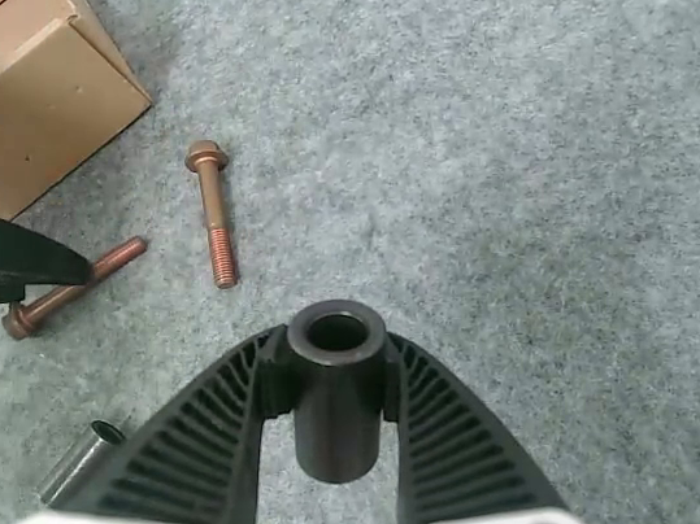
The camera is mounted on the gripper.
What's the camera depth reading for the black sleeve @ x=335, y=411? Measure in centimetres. The depth is 12.0 centimetres.
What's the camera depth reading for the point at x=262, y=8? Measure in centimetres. The depth is 33.6 centimetres.
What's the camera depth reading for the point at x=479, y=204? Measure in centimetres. The depth is 24.7 centimetres.
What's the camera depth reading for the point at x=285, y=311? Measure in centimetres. The depth is 25.8 centimetres.
